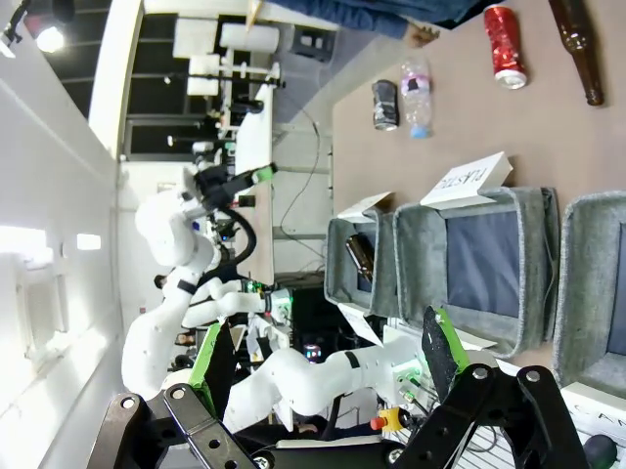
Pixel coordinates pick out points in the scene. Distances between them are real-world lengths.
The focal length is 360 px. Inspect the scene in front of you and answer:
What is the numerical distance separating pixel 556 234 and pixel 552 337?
0.435ft

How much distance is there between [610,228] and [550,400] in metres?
0.33

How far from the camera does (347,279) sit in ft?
2.55

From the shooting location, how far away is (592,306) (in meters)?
0.29

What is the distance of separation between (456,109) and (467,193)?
231 millimetres

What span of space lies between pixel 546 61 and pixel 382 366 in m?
0.72

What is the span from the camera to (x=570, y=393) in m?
0.26

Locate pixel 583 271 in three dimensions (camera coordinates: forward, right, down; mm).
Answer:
(290, 287, 27)

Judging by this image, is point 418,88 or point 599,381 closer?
point 599,381

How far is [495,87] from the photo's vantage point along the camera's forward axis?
1.480 ft

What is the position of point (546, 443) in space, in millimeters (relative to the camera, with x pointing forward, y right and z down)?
(65, 61, 50)

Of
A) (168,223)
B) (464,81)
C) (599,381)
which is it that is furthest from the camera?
(168,223)

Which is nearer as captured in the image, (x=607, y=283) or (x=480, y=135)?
(x=607, y=283)

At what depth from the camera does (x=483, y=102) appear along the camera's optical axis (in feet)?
1.58

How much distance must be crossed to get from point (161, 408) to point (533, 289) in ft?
1.28

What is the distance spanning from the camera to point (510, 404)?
3.42 inches

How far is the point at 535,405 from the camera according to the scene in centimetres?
7.7

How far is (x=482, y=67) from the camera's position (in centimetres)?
46.8

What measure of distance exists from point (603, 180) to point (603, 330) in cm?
16.8

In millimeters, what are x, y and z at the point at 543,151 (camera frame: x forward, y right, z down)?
(375, 302, -119)

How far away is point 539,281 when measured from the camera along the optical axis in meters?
0.35

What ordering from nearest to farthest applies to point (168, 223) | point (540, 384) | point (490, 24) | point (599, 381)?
point (540, 384) → point (599, 381) → point (490, 24) → point (168, 223)

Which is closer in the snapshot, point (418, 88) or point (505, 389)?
point (505, 389)
